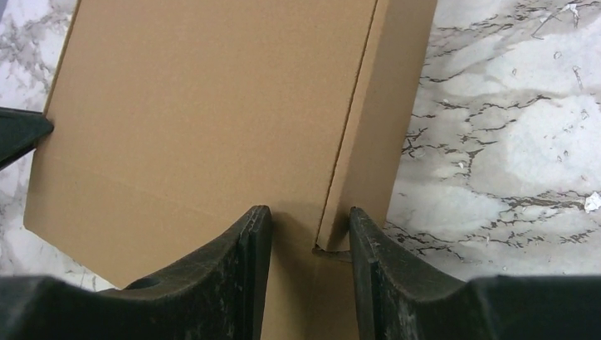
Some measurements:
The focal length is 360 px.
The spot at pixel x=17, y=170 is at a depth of 0.430 m.
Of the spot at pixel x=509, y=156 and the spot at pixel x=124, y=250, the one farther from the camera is the spot at pixel x=124, y=250.
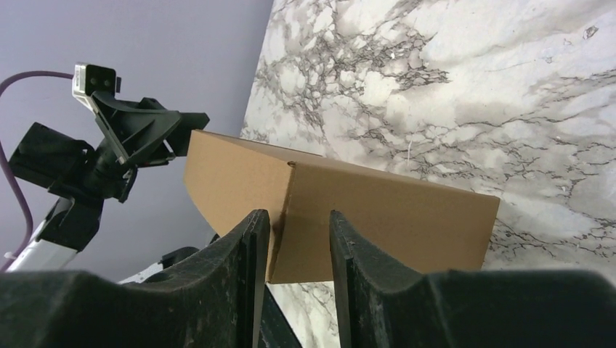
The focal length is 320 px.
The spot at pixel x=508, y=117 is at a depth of 0.242 m.
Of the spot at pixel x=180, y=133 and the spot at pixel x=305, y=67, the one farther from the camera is the spot at pixel x=305, y=67.
